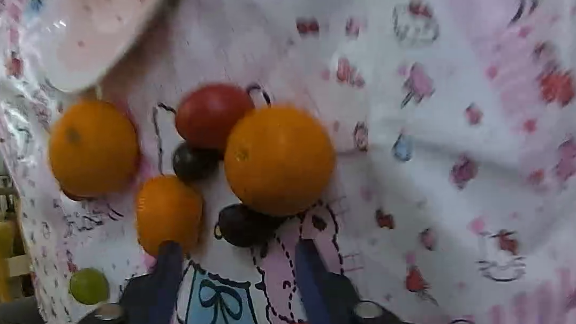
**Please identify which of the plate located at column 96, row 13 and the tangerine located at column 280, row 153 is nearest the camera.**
I'd say the tangerine.

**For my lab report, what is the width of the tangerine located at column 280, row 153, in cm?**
The tangerine located at column 280, row 153: about 4 centimetres.

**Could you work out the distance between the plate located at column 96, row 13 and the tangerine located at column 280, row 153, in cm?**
Looks like 22 centimetres.

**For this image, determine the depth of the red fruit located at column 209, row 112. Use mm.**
141 millimetres, roughly.

